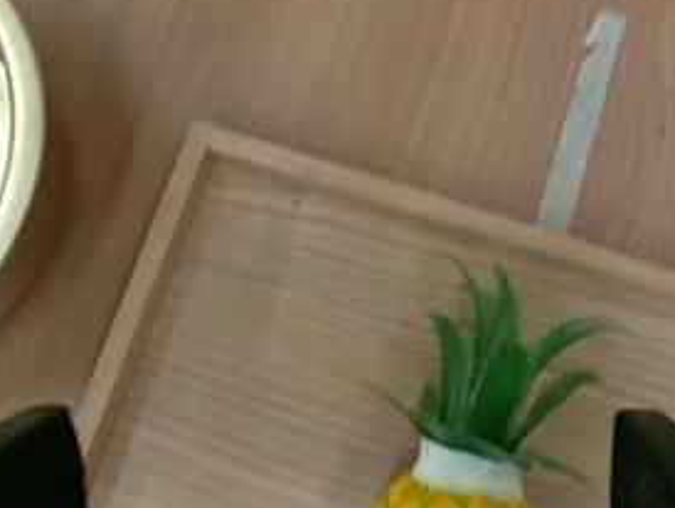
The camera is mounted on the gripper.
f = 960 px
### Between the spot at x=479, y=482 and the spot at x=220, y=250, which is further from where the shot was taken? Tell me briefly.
Farther: the spot at x=220, y=250

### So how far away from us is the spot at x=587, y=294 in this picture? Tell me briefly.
The depth is 12.8 inches.

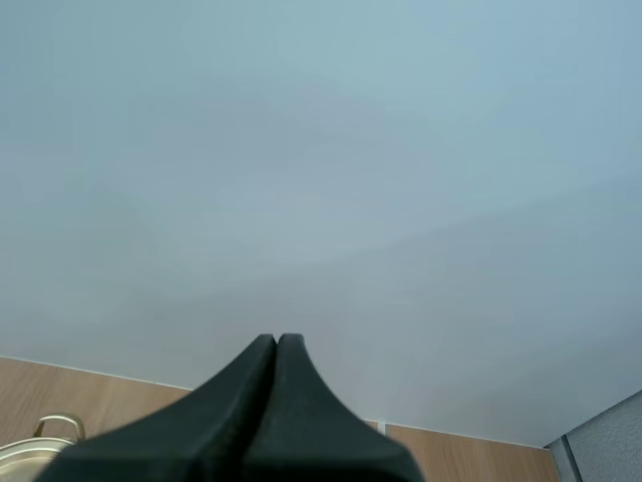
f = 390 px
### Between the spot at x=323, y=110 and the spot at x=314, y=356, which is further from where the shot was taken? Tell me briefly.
Farther: the spot at x=314, y=356

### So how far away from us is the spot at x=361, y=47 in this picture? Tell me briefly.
The depth is 8.9 inches.

